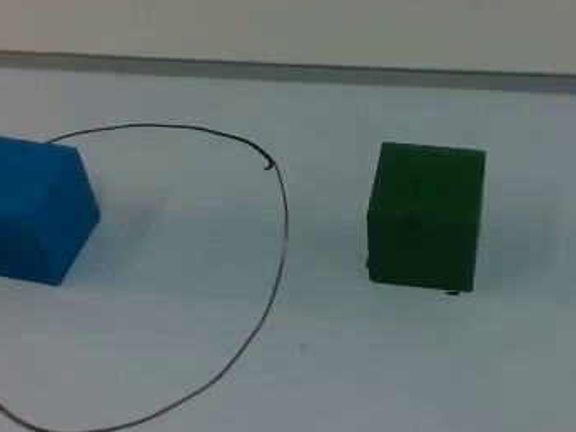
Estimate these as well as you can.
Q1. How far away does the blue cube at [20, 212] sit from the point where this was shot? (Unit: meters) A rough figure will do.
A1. 0.46 m

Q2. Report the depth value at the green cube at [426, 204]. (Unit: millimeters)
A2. 450 mm

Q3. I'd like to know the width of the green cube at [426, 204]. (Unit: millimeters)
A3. 49 mm

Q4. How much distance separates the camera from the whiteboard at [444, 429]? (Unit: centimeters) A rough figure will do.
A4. 43 cm

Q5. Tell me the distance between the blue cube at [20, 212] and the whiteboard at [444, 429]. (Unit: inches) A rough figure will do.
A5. 8 in

